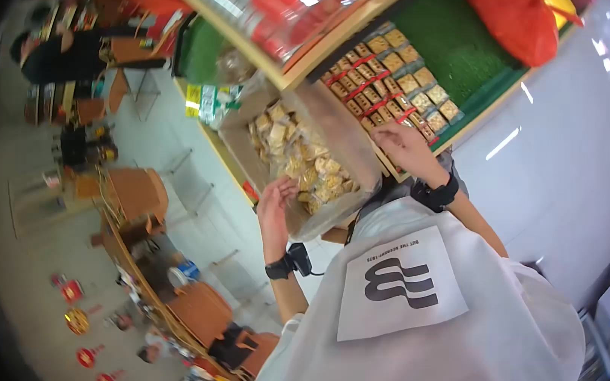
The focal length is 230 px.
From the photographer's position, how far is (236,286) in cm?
216.1

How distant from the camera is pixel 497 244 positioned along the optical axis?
30.8cm

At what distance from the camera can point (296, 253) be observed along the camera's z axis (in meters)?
0.454

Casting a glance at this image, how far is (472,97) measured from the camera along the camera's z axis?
563mm

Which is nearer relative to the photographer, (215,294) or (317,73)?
(317,73)

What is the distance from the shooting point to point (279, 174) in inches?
31.27

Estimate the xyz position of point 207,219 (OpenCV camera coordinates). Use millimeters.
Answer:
(-934, 286, 2062)

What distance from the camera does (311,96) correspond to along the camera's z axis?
58.8 centimetres

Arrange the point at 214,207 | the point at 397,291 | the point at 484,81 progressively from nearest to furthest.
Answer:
1. the point at 397,291
2. the point at 484,81
3. the point at 214,207

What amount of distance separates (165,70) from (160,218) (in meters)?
1.514

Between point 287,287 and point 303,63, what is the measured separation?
0.418 metres

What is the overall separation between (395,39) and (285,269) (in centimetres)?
71.0

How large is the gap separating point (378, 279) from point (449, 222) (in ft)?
0.497

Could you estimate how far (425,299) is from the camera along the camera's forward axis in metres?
0.229

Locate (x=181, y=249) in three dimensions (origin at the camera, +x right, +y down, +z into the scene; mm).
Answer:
(-1417, 685, 2331)

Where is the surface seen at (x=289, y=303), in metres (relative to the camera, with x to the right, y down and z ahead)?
(-0.034, 0.240, 0.449)

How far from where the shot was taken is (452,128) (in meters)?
0.610

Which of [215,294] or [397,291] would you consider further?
[215,294]

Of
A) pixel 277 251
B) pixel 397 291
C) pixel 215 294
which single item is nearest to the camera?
pixel 397 291

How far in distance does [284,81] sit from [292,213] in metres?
0.509

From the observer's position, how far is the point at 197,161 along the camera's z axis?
1.964m

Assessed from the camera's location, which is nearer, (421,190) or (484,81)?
(421,190)

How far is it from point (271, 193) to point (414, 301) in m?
0.315
